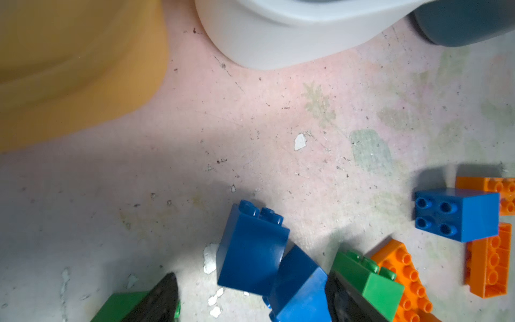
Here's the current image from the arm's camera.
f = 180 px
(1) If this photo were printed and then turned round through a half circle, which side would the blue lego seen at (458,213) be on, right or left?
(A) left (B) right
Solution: A
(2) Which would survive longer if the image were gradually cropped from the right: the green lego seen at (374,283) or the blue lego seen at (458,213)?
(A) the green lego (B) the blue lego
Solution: A
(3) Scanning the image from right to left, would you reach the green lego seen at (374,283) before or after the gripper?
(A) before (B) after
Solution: A
